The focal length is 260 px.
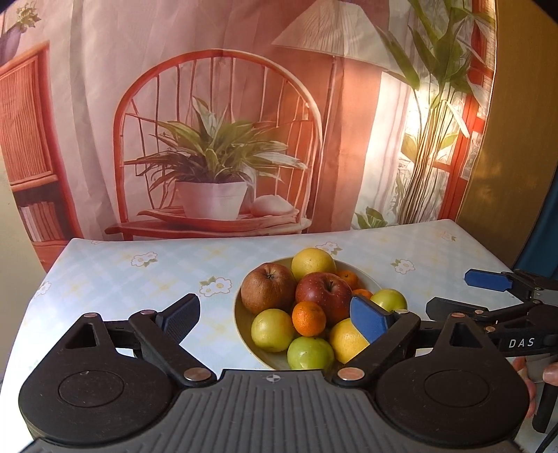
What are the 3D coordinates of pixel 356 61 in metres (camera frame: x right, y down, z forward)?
(0.156, -0.325, 0.390)

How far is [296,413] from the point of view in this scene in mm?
47

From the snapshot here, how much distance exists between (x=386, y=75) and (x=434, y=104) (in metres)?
0.15

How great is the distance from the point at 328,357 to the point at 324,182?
15.32 inches

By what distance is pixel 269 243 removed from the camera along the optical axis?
17.37 inches

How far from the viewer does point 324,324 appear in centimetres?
23.3

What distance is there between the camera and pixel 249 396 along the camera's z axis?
0.05 m

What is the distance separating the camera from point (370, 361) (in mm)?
64

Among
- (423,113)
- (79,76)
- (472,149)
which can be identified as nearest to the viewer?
(79,76)

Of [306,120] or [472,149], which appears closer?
[306,120]

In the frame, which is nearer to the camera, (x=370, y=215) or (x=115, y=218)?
(x=115, y=218)

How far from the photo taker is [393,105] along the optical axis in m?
0.45

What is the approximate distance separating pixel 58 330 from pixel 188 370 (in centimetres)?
32.4

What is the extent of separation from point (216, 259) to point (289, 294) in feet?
0.51

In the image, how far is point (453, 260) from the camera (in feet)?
1.36

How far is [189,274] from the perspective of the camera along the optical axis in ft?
1.18

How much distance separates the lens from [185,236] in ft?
1.75

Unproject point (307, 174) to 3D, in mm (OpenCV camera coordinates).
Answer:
(68, -122, 509)

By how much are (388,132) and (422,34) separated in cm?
25.5

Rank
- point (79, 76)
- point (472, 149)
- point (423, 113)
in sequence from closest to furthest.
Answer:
point (79, 76), point (423, 113), point (472, 149)

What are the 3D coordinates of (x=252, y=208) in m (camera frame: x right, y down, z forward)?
(-0.042, -0.056, 0.521)

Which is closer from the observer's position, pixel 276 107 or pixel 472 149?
pixel 276 107

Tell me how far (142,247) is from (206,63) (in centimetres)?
32.9
